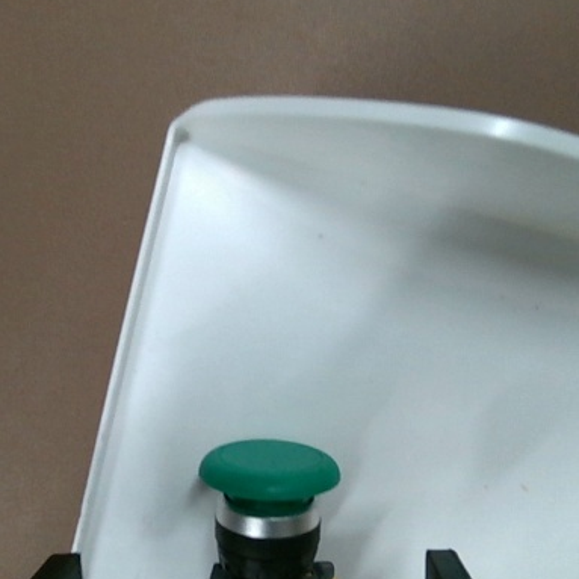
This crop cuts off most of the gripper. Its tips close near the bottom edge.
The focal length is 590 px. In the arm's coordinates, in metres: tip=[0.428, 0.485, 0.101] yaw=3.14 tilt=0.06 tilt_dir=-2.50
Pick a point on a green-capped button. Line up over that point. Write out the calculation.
Green-capped button: at (268, 470)
Where the gripper would land: (253, 561)
Offset right in the image ≈ 0.005 m
Offset up in the image ≈ 0.028 m
Image right, in the arm's axes = (cos(yaw), sin(yaw)) = (cos(3.14), sin(3.14)) = (-1.000, 0.002)
Image up, in the arm's axes = (-sin(yaw), cos(yaw)) = (-0.002, -1.000)
Move = offset right × image right + offset up × image up = 0.005 × (-1.000, 0.002) + 0.028 × (-0.002, -1.000) = (-0.005, -0.028) m
Target = tip + move = (0.428, 0.485) + (-0.005, -0.028) = (0.423, 0.457) m
Distance to move = √((-0.005)² + (-0.028)²) = 0.028 m
Already lined up (within 0.02 m)? 0.028 ≥ 0.02, so no
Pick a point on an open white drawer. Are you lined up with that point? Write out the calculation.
Open white drawer: at (129, 362)
Where the gripper would land: (253, 561)
Offset right in the image ≈ -0.037 m
Offset up in the image ≈ 0.055 m
Image right, in the arm's axes = (cos(yaw), sin(yaw)) = (cos(3.14), sin(3.14)) = (-1.000, 0.002)
Image up, in the arm's axes = (-sin(yaw), cos(yaw)) = (-0.002, -1.000)
Move = offset right × image right + offset up × image up = -0.037 × (-1.000, 0.002) + 0.055 × (-0.002, -1.000) = (0.037, -0.055) m
Target = tip + move = (0.428, 0.485) + (0.037, -0.055) = (0.465, 0.430) m
Distance to move = √(0.037² + (-0.055)²) = 0.066 m
Lined up (within 0.02 m)? 0.066 ≥ 0.02, so no
